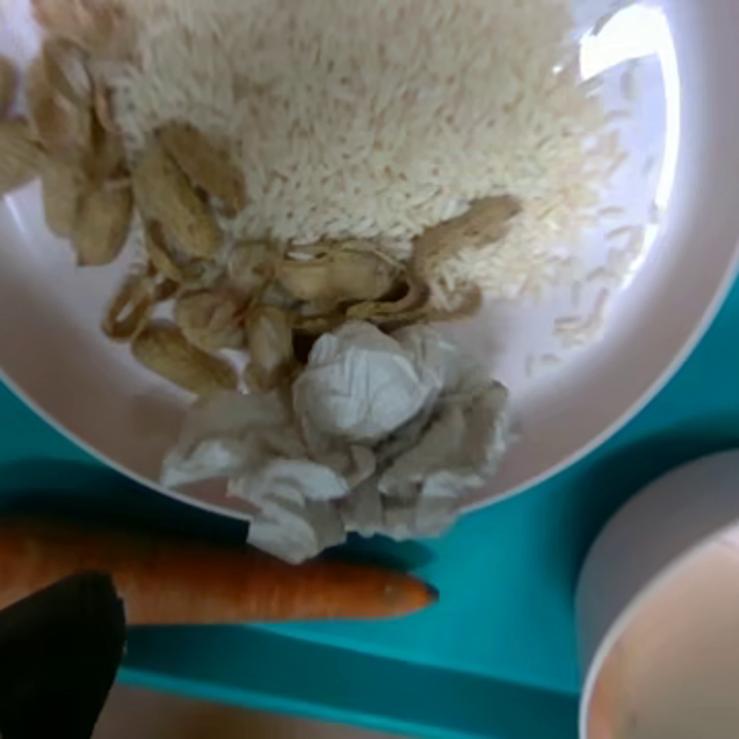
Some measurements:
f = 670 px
Q: If the gripper closed right now aiming at the carrot at (189, 581), on which side of the carrot at (189, 581), from the camera's view, would the gripper close, left or right? Return JSON.
A: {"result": "right"}
Q: Would the white plate at (678, 52) mostly fit inside a crop of the image's left half? Return JSON.
A: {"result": "no"}
